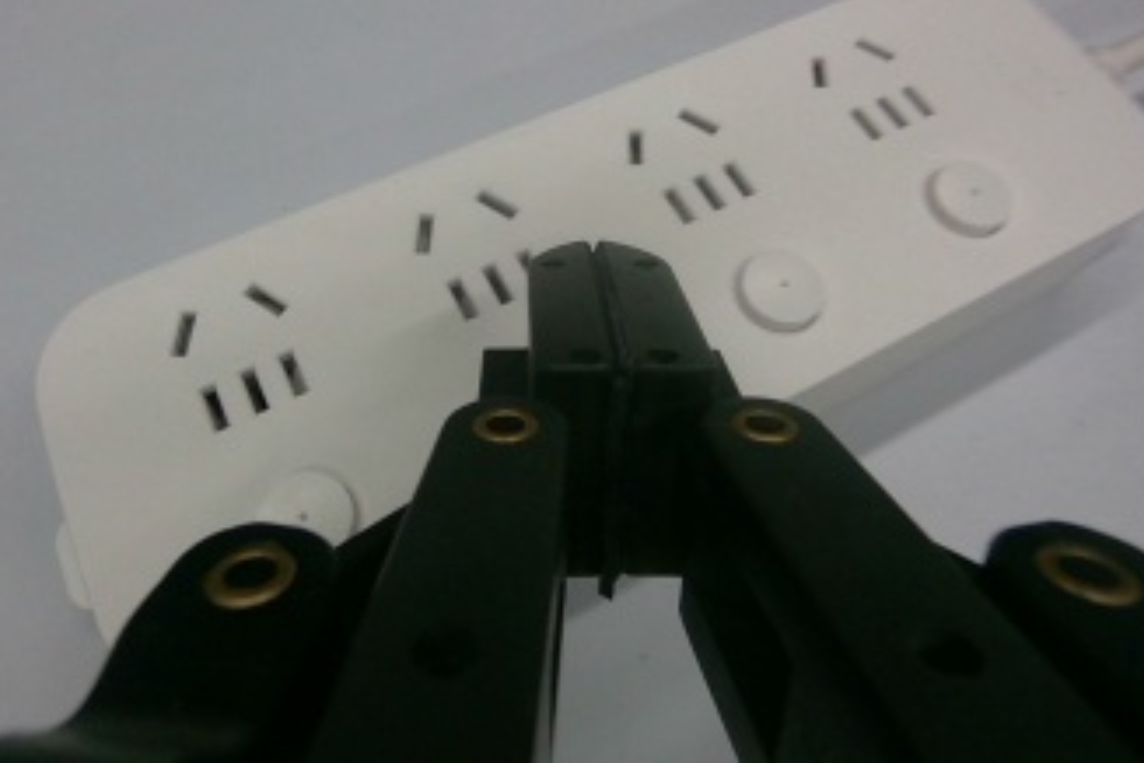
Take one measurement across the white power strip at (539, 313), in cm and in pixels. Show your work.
Physical size ≈ 20.1 cm
Edge pixels: (60, 495), (1120, 94)
Size in the image = √((1120 - 60)² + (495 - 94)²) = 1133 px
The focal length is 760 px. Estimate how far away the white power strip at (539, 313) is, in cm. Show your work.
Depth = focal length × physical size / size in the image = 760 × 20.1 / 1133 = 13.5 cm
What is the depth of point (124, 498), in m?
0.109
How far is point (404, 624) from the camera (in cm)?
5.4
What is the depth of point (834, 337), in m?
0.124
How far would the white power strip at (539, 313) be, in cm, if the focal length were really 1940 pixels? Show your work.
Depth = focal length × physical size / size in the image = 1940 × 20.1 / 1133 = 34.4 cm
